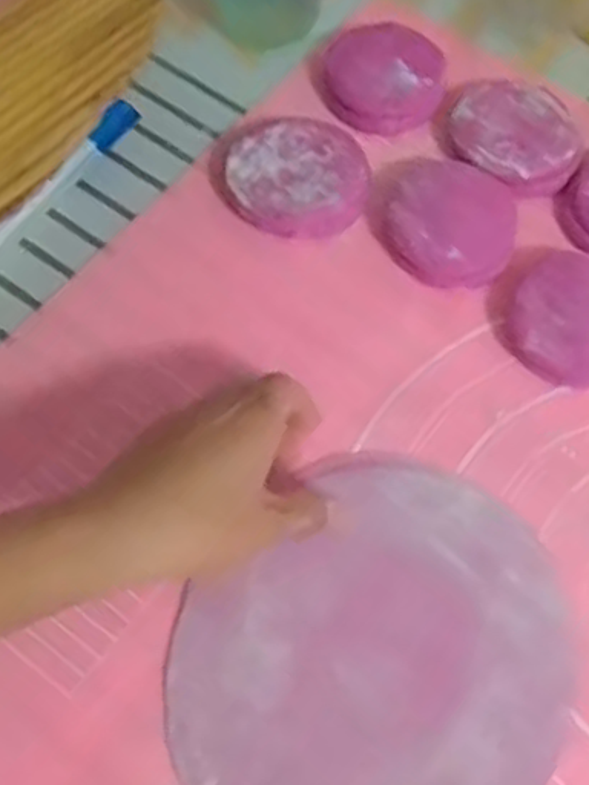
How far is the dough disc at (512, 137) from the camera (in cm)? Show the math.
Edge pixels: (454, 96), (576, 169)
True size: about 8.4 cm
Size in the image = sqrt((576 - 454)^2 + (169 - 96)^2) = 142 px
Focal length: about 900 px
Distance = focal length * true size / size in the image = 900 * 8.4 / 142 = 53.2 cm
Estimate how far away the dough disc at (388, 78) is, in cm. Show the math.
Edge pixels: (316, 78), (444, 77)
True size: about 7.7 cm
Size in the image = sqrt((444 - 316)^2 + (78 - 77)^2) = 128 px
Distance = focal length * true size / size in the image = 900 * 7.7 / 128 = 54.1 cm
